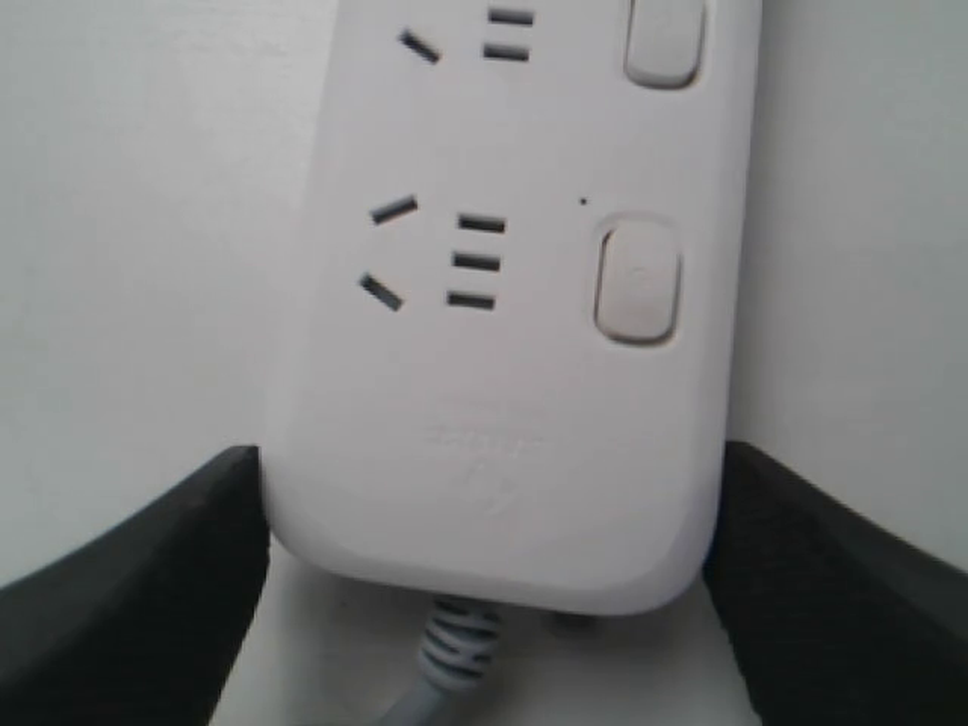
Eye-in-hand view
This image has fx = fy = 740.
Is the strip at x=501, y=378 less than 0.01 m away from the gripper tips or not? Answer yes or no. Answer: no
